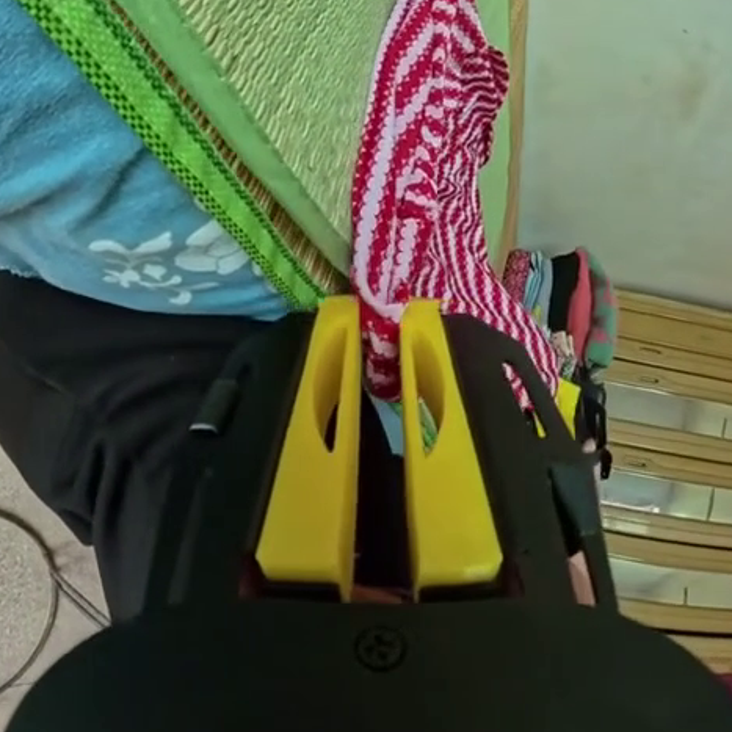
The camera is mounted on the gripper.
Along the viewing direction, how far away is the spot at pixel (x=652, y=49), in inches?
39.6 in.
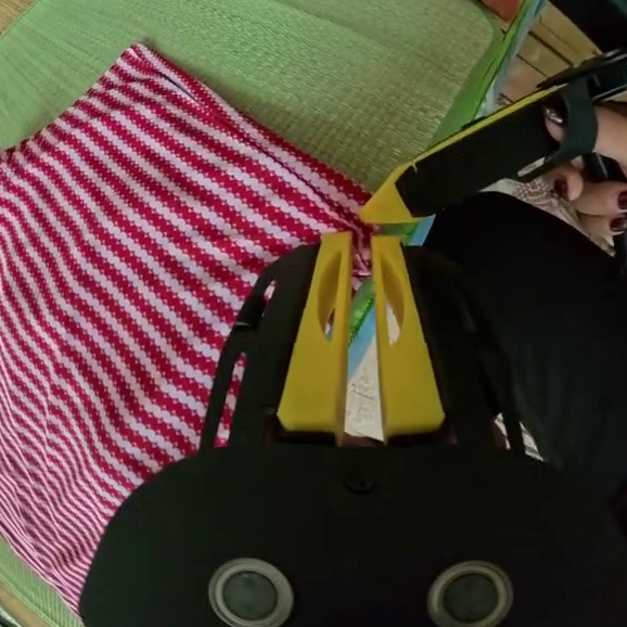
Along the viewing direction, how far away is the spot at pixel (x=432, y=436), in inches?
2.6 in.
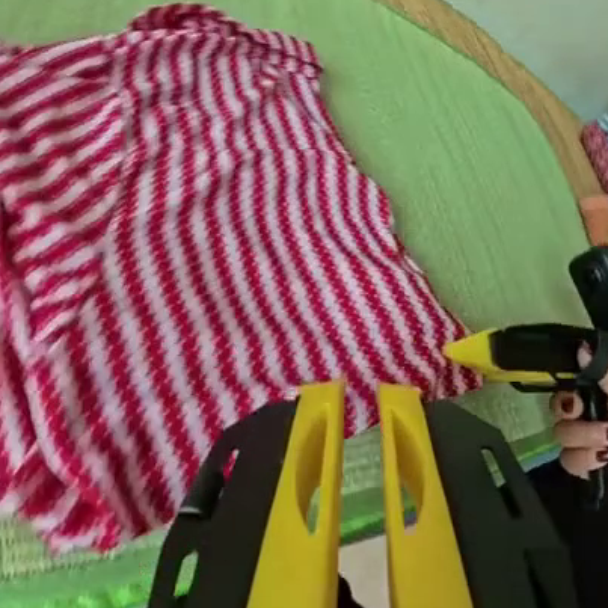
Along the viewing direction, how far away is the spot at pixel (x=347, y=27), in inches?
25.5 in.
